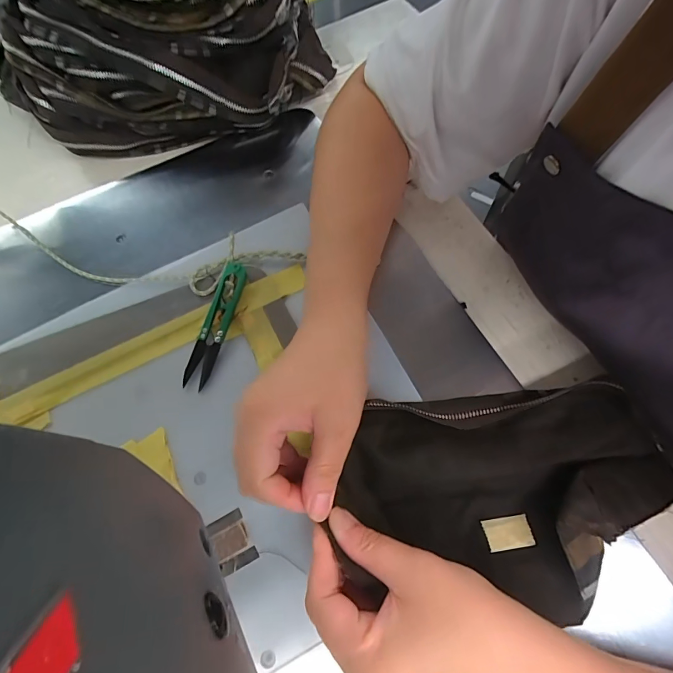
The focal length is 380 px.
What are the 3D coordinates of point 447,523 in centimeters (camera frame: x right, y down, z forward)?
(7.2, 12.1, 24.0)

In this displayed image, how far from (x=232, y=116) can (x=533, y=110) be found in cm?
25.5

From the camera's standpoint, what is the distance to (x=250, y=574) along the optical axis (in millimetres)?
237

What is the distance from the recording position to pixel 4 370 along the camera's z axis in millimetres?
300

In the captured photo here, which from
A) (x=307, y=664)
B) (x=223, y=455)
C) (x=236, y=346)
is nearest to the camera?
(x=307, y=664)

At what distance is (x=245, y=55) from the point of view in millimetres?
354

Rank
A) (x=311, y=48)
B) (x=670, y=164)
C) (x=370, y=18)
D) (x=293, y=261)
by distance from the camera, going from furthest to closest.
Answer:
(x=370, y=18) → (x=311, y=48) → (x=293, y=261) → (x=670, y=164)

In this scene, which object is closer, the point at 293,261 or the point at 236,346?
the point at 236,346

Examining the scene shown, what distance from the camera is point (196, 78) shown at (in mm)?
356

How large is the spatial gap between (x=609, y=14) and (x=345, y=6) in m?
2.105

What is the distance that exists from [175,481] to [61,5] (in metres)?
0.410

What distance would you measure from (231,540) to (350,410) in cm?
12.4

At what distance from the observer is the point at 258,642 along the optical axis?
0.732ft

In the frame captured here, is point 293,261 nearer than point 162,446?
No

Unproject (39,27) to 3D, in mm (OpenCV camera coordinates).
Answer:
(-257, -266, 346)

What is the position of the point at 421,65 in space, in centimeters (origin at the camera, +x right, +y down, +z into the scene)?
(5.7, -18.2, 27.1)

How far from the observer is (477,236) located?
34.9 cm

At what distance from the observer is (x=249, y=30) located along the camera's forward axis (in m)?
0.343

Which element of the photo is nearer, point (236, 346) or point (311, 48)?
point (236, 346)

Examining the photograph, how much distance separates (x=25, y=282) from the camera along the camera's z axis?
1.121ft

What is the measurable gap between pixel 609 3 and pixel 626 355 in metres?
0.177

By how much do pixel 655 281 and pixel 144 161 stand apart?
1.519 ft

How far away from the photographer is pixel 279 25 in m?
0.347
